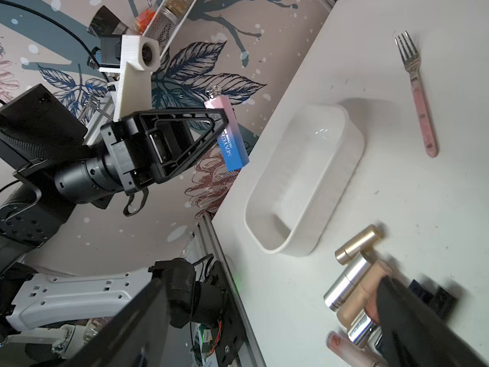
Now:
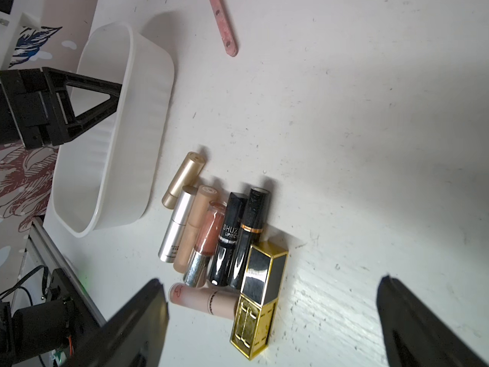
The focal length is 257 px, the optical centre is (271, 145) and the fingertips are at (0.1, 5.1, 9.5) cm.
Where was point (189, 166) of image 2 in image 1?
[369, 236]
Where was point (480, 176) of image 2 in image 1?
out of view
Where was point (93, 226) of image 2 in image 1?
[279, 250]
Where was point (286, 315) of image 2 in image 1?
out of view
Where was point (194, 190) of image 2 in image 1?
[368, 258]
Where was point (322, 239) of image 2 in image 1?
out of view
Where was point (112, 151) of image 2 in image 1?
[308, 202]
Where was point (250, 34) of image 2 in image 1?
[452, 142]
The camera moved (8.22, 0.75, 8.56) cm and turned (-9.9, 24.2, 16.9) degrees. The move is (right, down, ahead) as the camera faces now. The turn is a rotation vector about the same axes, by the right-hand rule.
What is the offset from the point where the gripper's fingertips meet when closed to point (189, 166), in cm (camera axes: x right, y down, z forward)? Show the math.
Same point in image 1: (369, 236)
Lens distortion: small
Without the rotation = (369, 236) rotated by (9.9, -24.2, -16.9) degrees = (269, 170)
Disparity in x = 269 − 189 = 80 px
Pixels from centre = 269 − 271 = -2 px
Depth = (focal length × move right − pixels from centre × move ahead) ÷ disparity = (257 × 8.22 − (-2) × 8.56) ÷ 80 = (2112.54 − (-17.12)) ÷ 80 = 2129.66 ÷ 80 = 26.6 cm
Right of the camera ≈ -8.4 cm
Down from the camera ≈ 2.0 cm
From the fingertips = (right, down, depth) − fingertips = (-8.4, 2.0, 26.6) − (0.1, 5.1, 9.5) = (-8.5, -3.1, 17.1) cm
Would the fingertips close on that exact spot? no
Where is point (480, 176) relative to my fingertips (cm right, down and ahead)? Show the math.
Same point in image 1: out of view, so can't triangulate
Depth ≈ 14.7 cm
Right of the camera = (x − centre x) × depth ÷ focal length = (480 − 271) × 14.7 ÷ 257 = 12.0 cm
Down from the camera = (y − centre y) × depth ÷ focal length = (176 − 145) × 14.7 ÷ 257 = 1.8 cm
From the fingertips = (right, down, depth) − fingertips = (12.0, 1.8, 14.7) − (0.1, 5.1, 9.5) = (11.9, -3.3, 5.2) cm
Would the fingertips close on that exact spot? no
